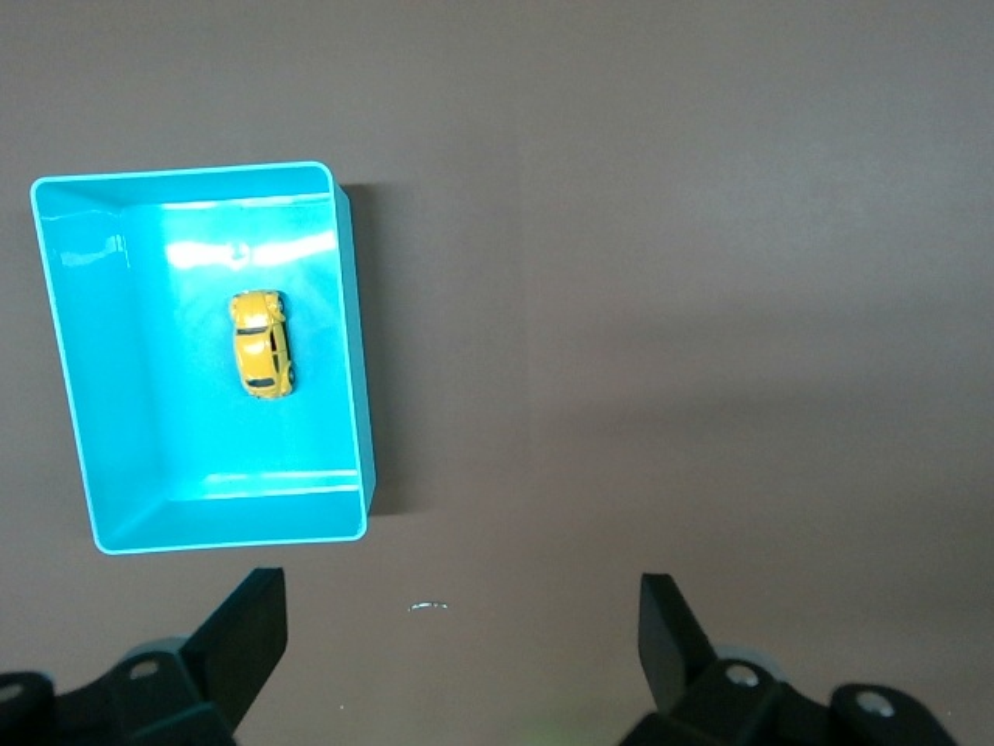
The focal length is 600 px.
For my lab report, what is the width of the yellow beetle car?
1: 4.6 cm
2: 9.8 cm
1
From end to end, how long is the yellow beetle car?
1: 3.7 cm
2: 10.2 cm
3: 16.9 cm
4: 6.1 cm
2
